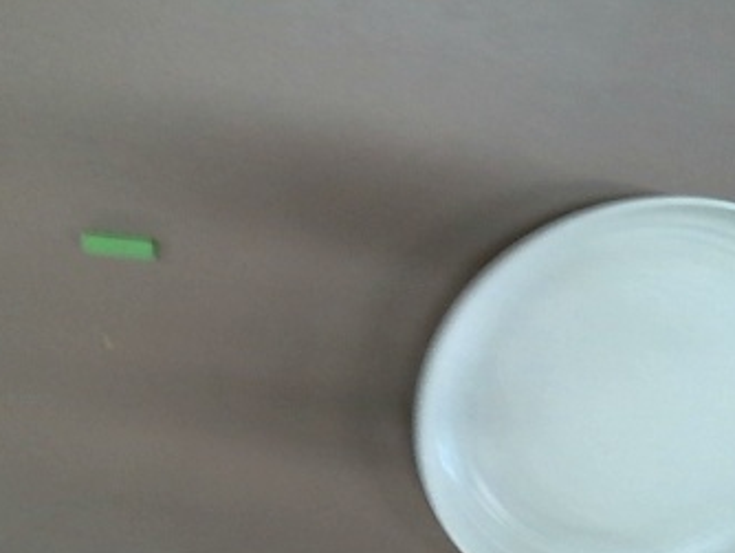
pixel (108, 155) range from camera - 15 in
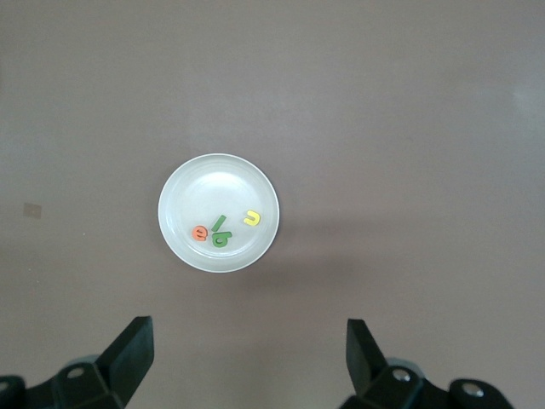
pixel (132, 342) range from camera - 5 in
